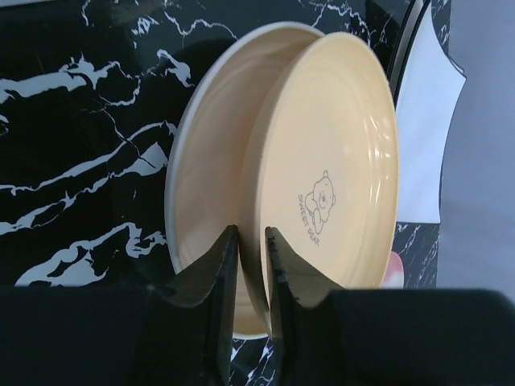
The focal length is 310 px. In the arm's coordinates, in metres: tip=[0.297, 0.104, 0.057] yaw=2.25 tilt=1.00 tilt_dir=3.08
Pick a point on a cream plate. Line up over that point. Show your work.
Cream plate: at (292, 192)
Where the gripper would land: (206, 220)
Error right in the image ≈ 0.056 m
Error up in the image ≈ 0.012 m
Image right, in the arm's axes = (cos(yaw), sin(yaw)) = (cos(2.25), sin(2.25)) = (-0.628, 0.778)
Image up, in the arm's axes = (-sin(yaw), cos(yaw)) = (-0.778, -0.628)
Move = error right * image right + error up * image up = 0.056 * (-0.628, 0.778) + 0.012 * (-0.778, -0.628) = (-0.045, 0.036) m
Target = tip + move = (0.297, 0.104) + (-0.045, 0.036) = (0.252, 0.140) m
Distance to move = sqrt((-0.045)^2 + 0.036^2) = 0.058 m
Lined up before the move (within 0.02 m)? 0.058 >= 0.02, so no
